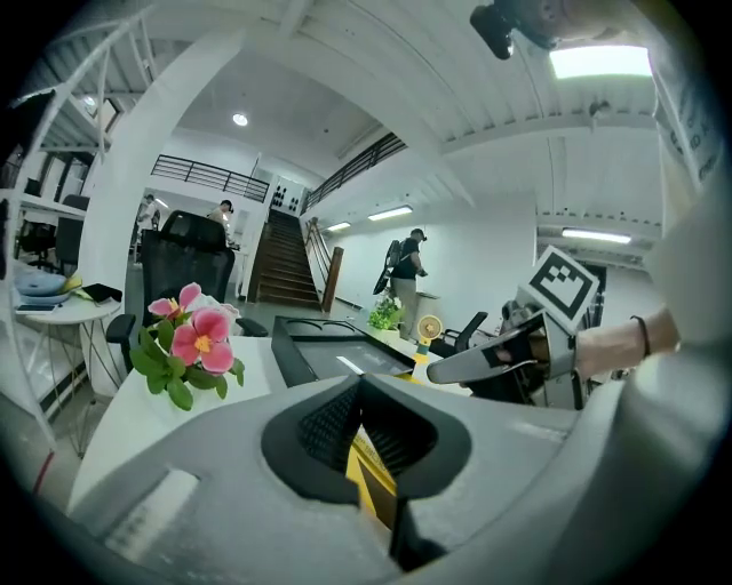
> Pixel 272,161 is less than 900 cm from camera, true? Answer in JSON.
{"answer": true}
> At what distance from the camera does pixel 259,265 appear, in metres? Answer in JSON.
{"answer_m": 2.456}
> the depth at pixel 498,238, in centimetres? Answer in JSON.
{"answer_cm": 211.6}
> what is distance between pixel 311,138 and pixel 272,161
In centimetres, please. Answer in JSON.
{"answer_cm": 168.2}
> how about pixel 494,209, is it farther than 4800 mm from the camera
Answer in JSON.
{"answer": false}
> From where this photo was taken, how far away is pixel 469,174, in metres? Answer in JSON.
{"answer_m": 1.981}
